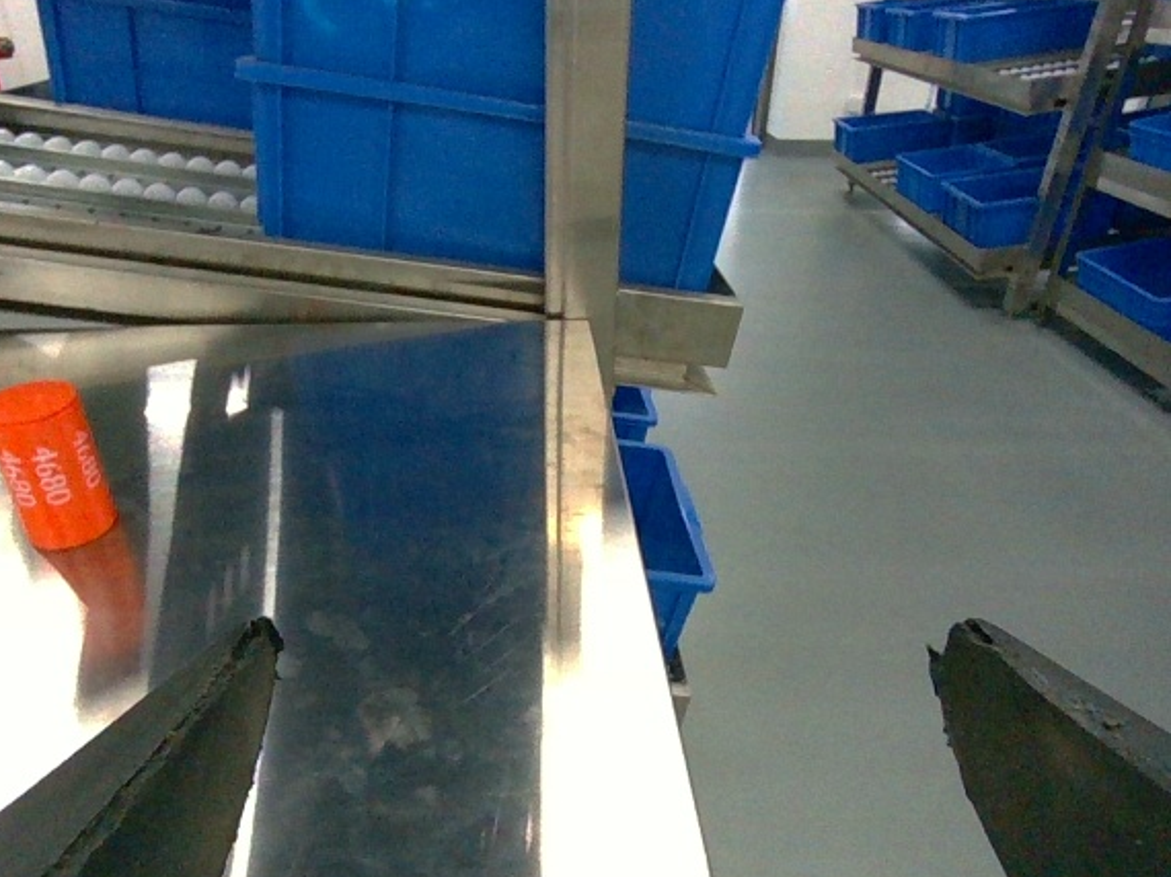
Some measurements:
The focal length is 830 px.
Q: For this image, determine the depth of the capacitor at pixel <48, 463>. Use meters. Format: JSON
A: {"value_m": 0.432}
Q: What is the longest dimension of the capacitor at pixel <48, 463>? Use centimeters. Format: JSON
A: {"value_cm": 9.4}
